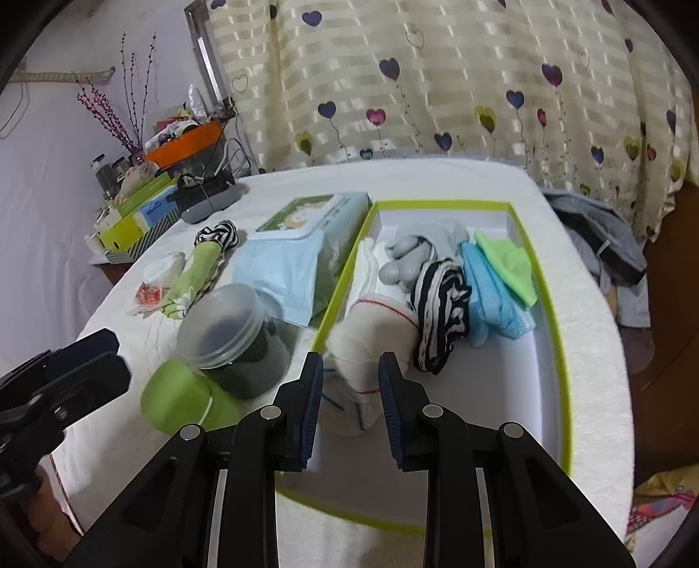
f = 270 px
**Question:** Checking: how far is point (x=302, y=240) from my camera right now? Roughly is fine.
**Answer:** 8 inches

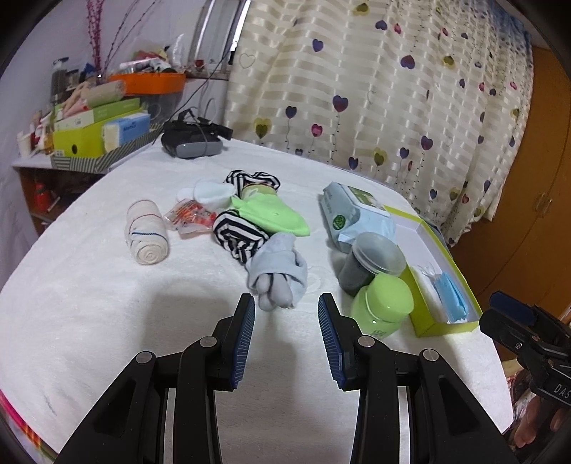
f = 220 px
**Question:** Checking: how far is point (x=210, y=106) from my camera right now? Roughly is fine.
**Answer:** 27 inches

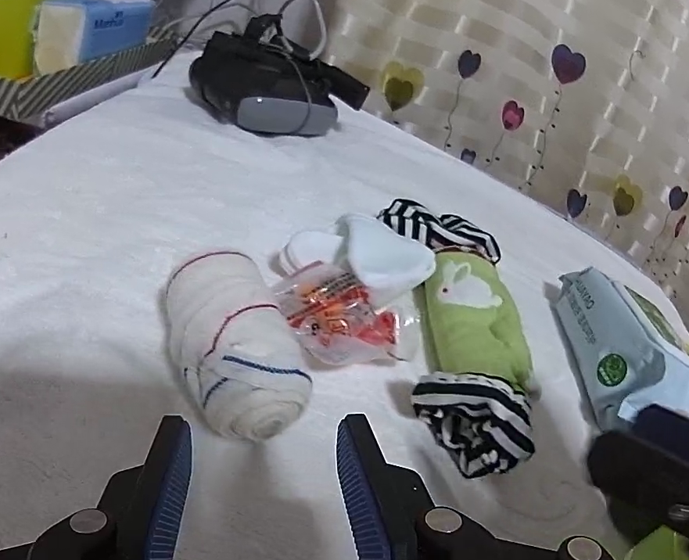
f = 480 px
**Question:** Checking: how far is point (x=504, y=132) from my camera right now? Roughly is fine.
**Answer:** 29 inches

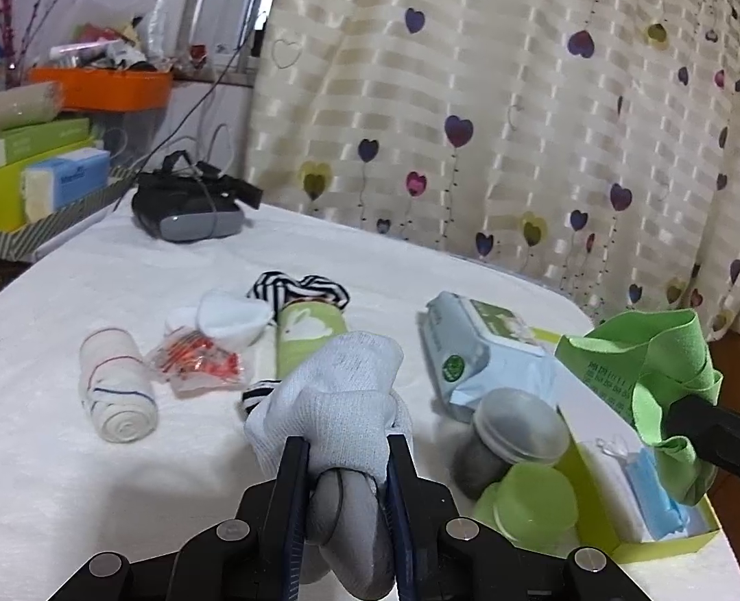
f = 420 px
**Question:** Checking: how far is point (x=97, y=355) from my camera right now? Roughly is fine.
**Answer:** 9 inches

